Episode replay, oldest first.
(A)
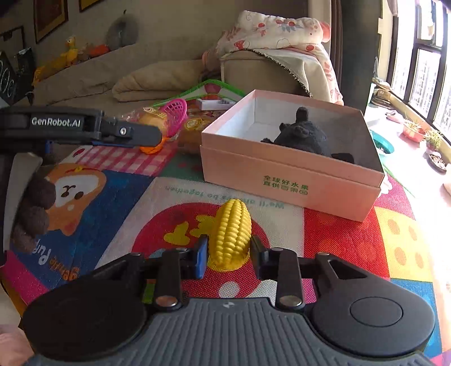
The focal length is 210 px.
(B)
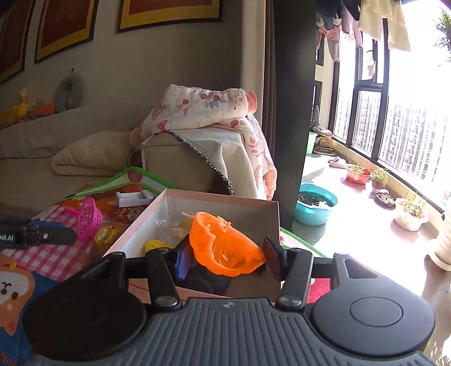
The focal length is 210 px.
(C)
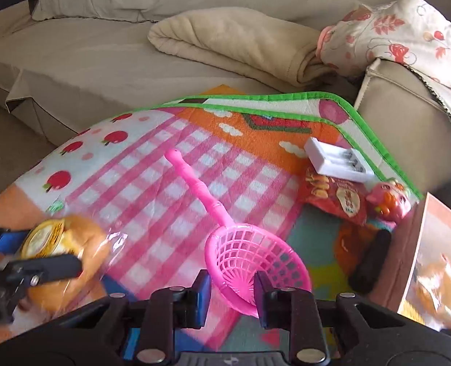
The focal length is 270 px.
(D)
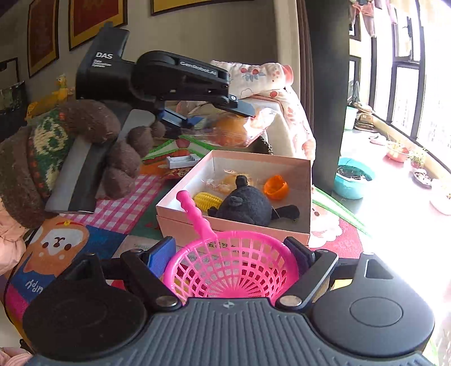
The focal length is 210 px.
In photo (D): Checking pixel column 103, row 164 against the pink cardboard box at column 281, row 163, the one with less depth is pixel column 103, row 164.
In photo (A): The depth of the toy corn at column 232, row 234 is 5 in.
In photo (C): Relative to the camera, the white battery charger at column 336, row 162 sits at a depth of 12 in.
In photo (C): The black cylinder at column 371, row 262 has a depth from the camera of 8 in.
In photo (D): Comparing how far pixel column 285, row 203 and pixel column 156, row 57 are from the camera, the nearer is pixel column 156, row 57.
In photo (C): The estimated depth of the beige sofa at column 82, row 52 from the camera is 29 in.
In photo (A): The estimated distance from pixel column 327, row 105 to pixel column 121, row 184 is 14 in.
